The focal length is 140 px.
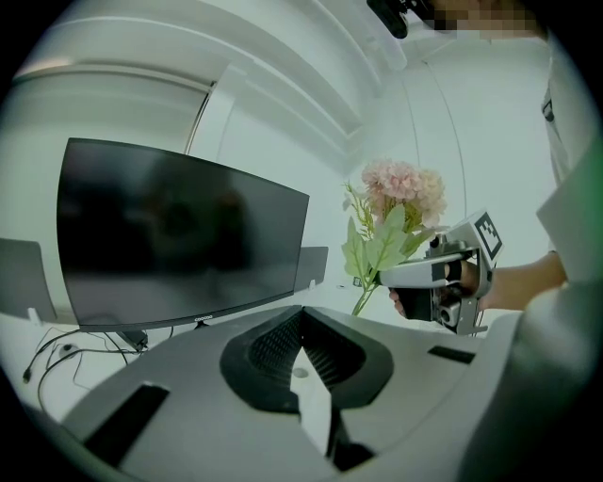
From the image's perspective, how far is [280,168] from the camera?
24.55 inches

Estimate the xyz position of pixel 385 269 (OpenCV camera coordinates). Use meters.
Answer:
(0.090, 0.032, 0.139)

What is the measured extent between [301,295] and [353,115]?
1.335 m

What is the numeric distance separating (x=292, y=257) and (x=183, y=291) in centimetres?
31.9

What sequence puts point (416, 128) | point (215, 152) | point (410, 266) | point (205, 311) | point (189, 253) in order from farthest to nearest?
point (416, 128) → point (215, 152) → point (205, 311) → point (189, 253) → point (410, 266)

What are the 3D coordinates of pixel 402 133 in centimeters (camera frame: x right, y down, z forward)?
(76.3, -81.1, 79.3)

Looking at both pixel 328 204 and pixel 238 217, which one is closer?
pixel 238 217

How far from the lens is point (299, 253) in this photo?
0.485 m

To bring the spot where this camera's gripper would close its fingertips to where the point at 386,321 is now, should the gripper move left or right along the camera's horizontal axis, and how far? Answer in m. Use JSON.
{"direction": "right", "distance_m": 0.360}

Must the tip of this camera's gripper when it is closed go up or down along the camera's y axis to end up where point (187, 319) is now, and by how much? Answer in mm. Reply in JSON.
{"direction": "down", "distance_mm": 131}

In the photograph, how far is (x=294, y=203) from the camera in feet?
1.392

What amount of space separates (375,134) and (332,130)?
380 mm

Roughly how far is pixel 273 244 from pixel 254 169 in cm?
34.9

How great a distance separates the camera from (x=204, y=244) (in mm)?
262

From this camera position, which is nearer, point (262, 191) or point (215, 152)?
point (262, 191)

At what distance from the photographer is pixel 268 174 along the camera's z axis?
1.923 feet

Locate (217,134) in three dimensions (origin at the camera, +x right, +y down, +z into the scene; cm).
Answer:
(-29.5, -36.8, 38.3)

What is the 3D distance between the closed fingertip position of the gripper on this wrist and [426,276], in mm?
120

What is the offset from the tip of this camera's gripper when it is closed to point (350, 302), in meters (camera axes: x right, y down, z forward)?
(0.238, 0.272, 0.566)

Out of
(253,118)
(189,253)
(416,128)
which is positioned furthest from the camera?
(416,128)

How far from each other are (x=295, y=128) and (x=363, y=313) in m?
0.990

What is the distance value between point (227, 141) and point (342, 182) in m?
0.845

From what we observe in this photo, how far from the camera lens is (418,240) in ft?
0.454

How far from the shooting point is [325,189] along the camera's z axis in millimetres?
891

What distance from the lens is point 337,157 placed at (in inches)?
37.78

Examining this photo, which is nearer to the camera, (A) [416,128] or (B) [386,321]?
(B) [386,321]

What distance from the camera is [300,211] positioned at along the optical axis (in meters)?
0.449
